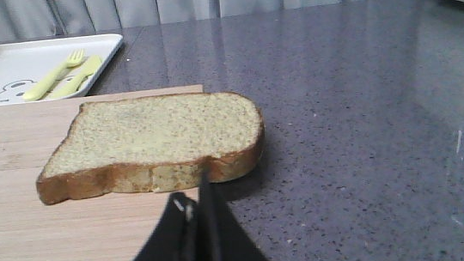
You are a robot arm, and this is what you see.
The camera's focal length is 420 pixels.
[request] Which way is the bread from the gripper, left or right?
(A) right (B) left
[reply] B
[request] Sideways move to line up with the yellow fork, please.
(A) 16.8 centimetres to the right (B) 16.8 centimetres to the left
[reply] B
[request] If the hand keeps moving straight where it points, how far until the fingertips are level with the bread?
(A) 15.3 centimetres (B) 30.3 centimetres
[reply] A
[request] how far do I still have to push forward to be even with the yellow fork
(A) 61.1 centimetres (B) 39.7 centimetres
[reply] B
